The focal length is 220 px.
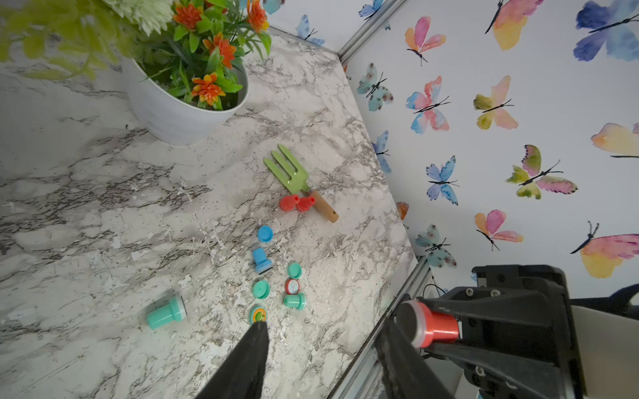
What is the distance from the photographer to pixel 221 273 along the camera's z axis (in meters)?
0.320

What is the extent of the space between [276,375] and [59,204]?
33.2 centimetres

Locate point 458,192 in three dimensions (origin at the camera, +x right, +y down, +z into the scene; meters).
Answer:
(0.421, -0.031, 0.693)

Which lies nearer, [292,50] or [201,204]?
[201,204]

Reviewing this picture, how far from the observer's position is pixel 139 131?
0.298 m

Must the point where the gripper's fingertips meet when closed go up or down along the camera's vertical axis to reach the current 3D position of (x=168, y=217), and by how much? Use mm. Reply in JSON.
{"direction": "up", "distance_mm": 33}

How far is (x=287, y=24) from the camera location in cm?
57.3

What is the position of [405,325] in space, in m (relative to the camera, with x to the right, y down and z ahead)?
(0.054, 0.074, 0.145)

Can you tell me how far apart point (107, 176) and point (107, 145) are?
0.123 ft

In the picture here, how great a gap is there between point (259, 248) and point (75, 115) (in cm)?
26.5

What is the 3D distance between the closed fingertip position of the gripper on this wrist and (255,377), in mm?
30

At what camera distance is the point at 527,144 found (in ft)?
1.853

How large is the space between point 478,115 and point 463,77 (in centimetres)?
10.5

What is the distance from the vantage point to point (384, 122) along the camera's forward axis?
77.9cm

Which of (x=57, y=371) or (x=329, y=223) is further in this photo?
(x=329, y=223)

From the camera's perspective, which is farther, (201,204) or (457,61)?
(457,61)

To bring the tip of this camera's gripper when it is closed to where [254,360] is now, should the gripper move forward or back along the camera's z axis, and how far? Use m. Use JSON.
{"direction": "back", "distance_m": 0.018}

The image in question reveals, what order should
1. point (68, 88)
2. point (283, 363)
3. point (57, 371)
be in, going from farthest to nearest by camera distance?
point (283, 363)
point (68, 88)
point (57, 371)

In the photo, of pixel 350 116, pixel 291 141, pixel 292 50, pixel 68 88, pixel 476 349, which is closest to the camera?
pixel 476 349

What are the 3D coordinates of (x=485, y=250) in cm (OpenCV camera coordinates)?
(49.6, 13.5, 68.3)

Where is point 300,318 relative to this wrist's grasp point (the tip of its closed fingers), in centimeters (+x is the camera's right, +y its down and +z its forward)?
(-3.9, 13.7, 29.3)

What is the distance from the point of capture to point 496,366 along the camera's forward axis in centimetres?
13.0

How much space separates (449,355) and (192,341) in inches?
11.29

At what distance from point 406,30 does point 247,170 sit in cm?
63.2

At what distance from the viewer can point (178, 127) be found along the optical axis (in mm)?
269

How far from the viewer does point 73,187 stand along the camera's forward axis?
242mm

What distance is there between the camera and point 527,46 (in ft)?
1.704
